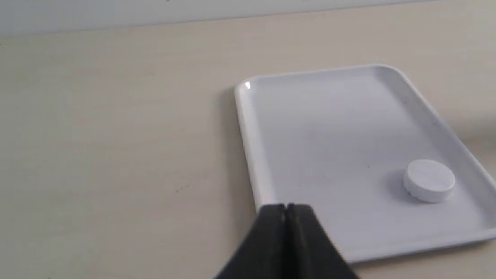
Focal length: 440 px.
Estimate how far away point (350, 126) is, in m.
0.448
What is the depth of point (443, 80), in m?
0.523
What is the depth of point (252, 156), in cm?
40.3
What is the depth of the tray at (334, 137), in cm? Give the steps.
Real size ~ 19.8 cm
Edge pixels: (250, 178), (462, 143)
Size in pixels = sqrt((462 - 250)**2 + (178 - 143)**2) = 215 px
Distance from the camera = focal length * real size / size in pixels = 440 * 19.8 / 215 = 40.5 cm
